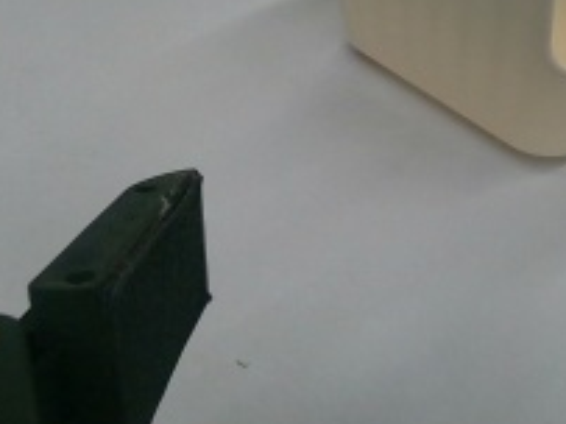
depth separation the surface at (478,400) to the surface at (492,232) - 3.6 cm
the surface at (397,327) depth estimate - 19.0 cm
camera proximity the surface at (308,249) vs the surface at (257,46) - The surface at (308,249)
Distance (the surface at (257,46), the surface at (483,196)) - 13.9 cm
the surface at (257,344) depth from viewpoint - 19.5 cm
